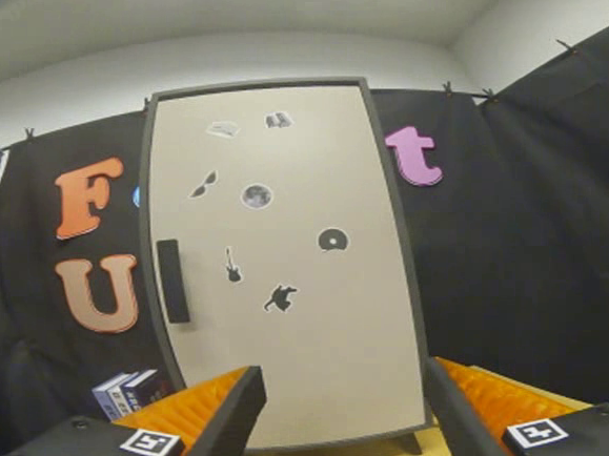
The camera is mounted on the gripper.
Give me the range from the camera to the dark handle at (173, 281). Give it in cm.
48.1 cm
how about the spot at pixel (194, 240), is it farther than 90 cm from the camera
No
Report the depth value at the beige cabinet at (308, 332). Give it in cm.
49.0 cm
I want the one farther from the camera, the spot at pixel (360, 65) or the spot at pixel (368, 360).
The spot at pixel (360, 65)
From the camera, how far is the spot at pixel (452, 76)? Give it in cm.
184.4 cm
